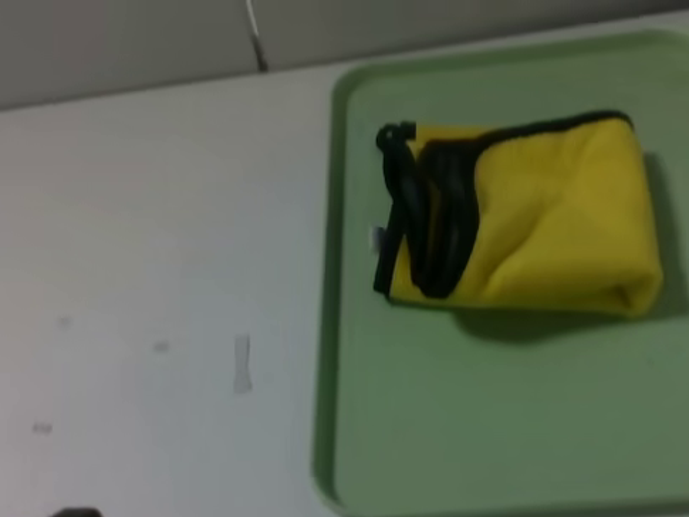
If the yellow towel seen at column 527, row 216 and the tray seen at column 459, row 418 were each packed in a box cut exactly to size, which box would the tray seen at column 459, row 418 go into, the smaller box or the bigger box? the bigger box
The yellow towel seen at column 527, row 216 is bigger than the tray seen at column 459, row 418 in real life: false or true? false
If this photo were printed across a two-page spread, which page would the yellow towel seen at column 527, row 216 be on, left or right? right
